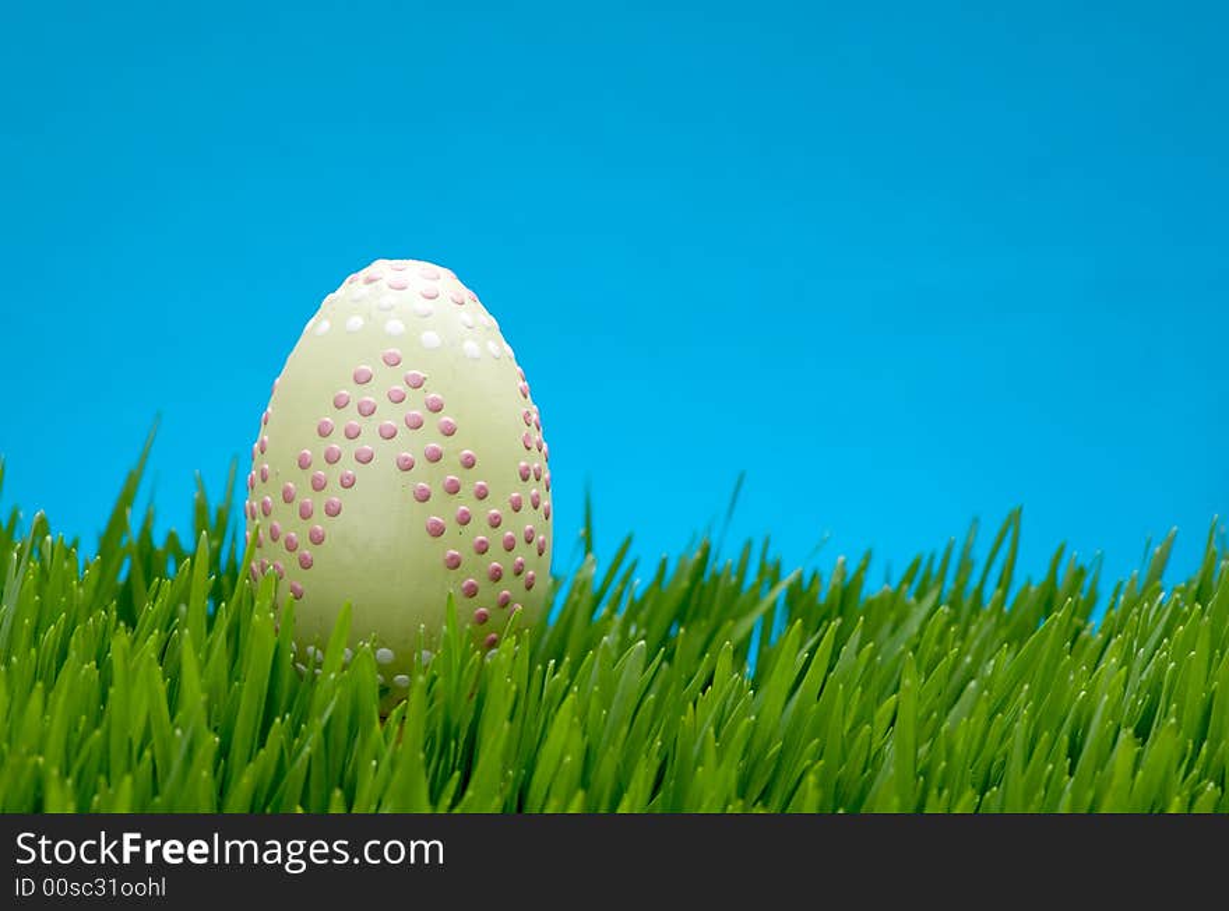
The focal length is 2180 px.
Question: What's the depth of the pastel colored egg near (400, 470) in this frame?
(A) 453 mm
(B) 313 mm
(C) 217 mm
Answer: B

Question: Roughly how far is point (436, 495) from the pastel colored egg near (400, 470) in the actual scene?
Answer: 6 mm

Question: Is distance camera to point (55, 621) smaller than 700 mm?
(A) Yes
(B) No
Answer: A

Question: What distance is there between point (55, 621) and point (302, 526)?
(A) 24 mm
(B) 43 mm
(C) 13 mm
Answer: B

Question: Tell me how far into the scene point (112, 569) sits, measured from the camera.
(A) 181 mm
(B) 360 mm
Answer: B

Question: Find out if point (302, 526) is farther than 100 mm from the camera
(A) Yes
(B) No
Answer: A

Question: What's the distance from my viewpoint to point (436, 495)?
(A) 154 mm
(B) 315 mm
Answer: B

